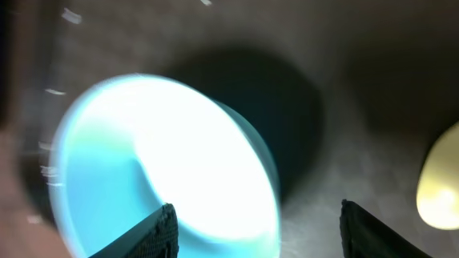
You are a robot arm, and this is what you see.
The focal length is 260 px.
What is the depth gap between the gripper fingertips and the yellow spoon at pixel (x=456, y=179), along the approach direction only, in cm?
=> 2.5 centimeters.
so is the yellow spoon at pixel (x=456, y=179) left of the tool tip or what
[A] Yes [B] No
=> B
